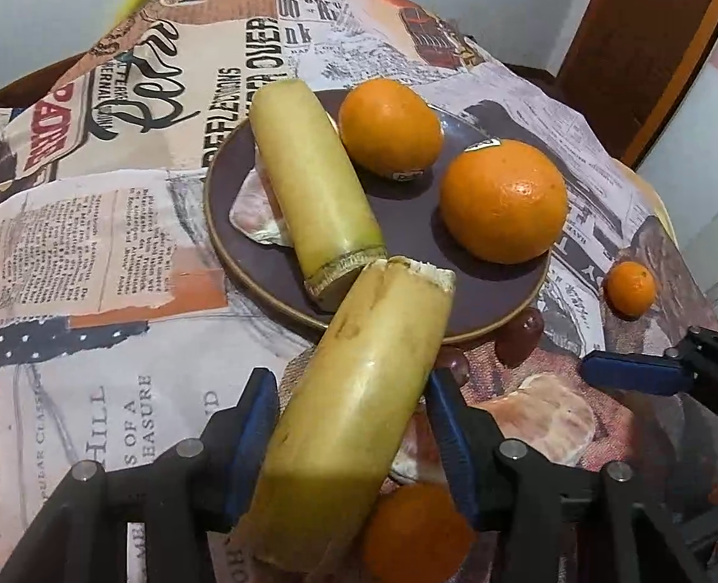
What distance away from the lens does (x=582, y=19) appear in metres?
1.430

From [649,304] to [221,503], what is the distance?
23.6 centimetres

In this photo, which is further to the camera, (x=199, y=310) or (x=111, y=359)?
(x=199, y=310)

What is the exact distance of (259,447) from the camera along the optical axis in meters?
0.092

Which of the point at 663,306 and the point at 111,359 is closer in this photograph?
the point at 111,359

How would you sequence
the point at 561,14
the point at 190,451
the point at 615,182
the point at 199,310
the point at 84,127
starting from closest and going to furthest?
the point at 190,451
the point at 199,310
the point at 84,127
the point at 615,182
the point at 561,14

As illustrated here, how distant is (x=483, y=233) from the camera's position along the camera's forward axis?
0.164 meters

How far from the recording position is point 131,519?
6.0 cm

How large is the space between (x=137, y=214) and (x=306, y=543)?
0.171m

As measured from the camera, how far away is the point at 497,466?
0.073 metres

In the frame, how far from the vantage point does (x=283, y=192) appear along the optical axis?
15.0 cm

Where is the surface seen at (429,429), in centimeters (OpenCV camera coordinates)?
(2.6, 5.0, 12.8)

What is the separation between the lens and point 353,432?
0.096 meters

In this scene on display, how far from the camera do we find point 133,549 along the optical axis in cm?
8.9

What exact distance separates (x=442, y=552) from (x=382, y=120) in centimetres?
18.9

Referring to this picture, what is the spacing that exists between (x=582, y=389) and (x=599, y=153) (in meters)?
0.307

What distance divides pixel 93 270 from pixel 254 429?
125 mm

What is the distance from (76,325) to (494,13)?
83.41 inches

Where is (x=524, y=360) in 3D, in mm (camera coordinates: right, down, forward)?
(76, 32, 159)

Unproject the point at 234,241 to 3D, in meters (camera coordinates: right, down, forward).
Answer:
(-0.057, -0.023, 0.163)

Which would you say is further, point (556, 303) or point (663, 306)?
point (663, 306)

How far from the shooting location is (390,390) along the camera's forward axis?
4.07 inches

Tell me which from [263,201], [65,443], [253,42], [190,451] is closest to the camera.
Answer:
[190,451]
